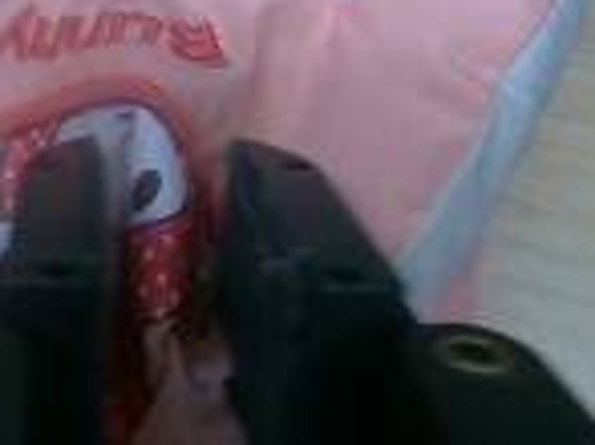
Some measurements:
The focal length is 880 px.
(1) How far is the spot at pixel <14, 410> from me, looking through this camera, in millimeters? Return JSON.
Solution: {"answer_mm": 62}
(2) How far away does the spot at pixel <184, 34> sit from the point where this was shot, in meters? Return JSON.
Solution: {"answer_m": 0.111}
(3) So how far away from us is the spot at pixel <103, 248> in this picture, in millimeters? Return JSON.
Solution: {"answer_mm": 80}
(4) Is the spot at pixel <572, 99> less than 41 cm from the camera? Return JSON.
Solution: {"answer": true}
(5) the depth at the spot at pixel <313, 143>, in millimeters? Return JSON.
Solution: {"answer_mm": 117}
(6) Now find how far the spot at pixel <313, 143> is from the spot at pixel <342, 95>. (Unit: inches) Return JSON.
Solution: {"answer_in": 0.3}
